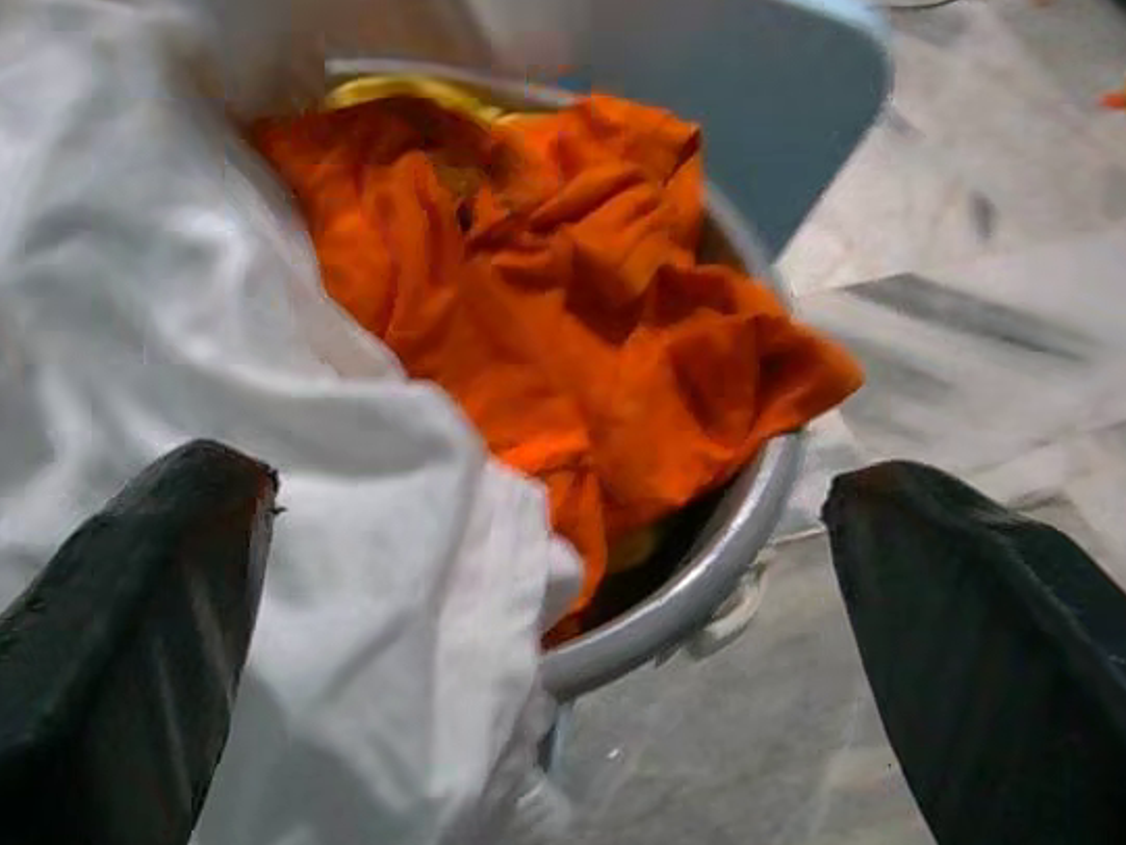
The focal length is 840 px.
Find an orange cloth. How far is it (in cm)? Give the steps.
Location: (517, 254)
Endpoints: (426, 100), (721, 479)
Span in pixels = √((721 − 426)² + (479 − 100)²) = 480 px
True span ≈ 17.8 cm
Distance from the camera = focal length × true span ÷ span in pixels = 840 × 17.8 ÷ 480 = 31.1 cm
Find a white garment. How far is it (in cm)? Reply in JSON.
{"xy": [82, 286], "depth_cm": 20.8}
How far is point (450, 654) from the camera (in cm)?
20.8
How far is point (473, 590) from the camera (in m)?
0.217
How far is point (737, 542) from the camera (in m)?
0.290
